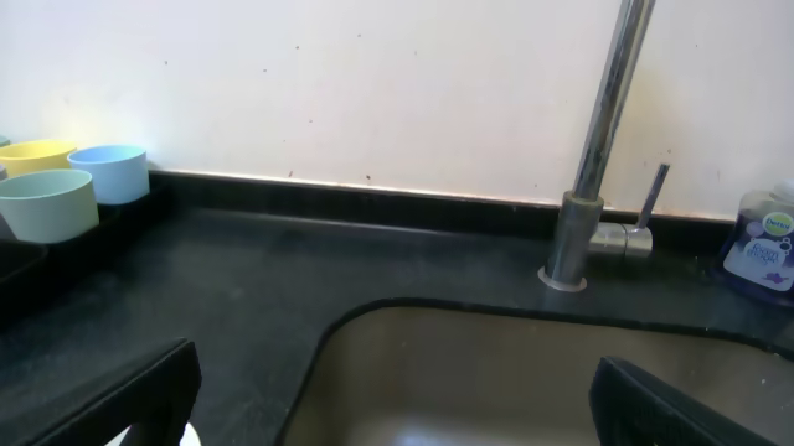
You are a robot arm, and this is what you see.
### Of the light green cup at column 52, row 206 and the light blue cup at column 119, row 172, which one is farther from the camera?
light blue cup

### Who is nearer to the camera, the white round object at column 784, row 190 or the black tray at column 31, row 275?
black tray

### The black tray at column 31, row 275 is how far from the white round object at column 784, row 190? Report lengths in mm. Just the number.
689

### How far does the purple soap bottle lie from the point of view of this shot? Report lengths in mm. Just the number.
402

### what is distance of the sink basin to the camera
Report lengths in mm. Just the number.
376

